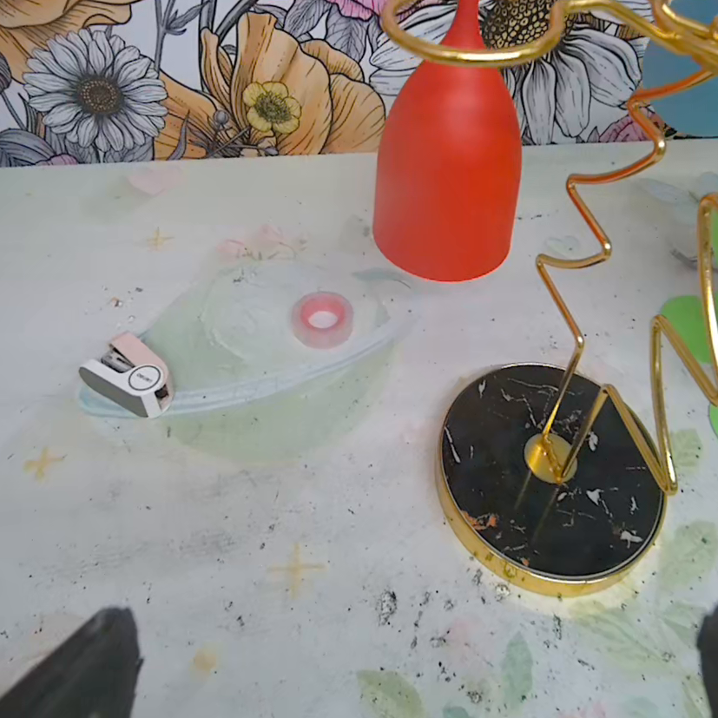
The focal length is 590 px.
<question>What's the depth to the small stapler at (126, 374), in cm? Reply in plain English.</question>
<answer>Seen from the camera, the small stapler at (126, 374) lies at a depth of 40.8 centimeters.</answer>
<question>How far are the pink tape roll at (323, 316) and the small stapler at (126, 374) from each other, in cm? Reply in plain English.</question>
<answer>Measured point to point, the pink tape roll at (323, 316) and the small stapler at (126, 374) are 15.1 centimeters apart.</answer>
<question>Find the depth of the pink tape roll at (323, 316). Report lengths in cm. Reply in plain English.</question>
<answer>Looking through the camera, the pink tape roll at (323, 316) is about 48.6 centimeters away.</answer>
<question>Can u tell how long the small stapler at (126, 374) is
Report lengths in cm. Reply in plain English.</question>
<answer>The length of the small stapler at (126, 374) is about 5.8 centimeters.</answer>
